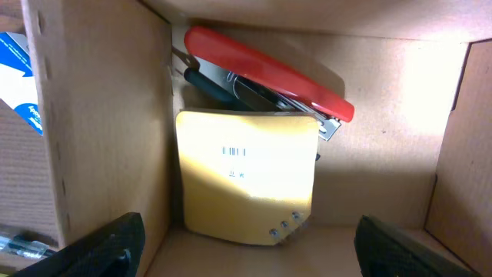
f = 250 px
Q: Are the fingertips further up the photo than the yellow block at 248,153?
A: no
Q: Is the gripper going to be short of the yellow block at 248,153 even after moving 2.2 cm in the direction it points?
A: yes
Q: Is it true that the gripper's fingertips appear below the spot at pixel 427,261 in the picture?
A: no
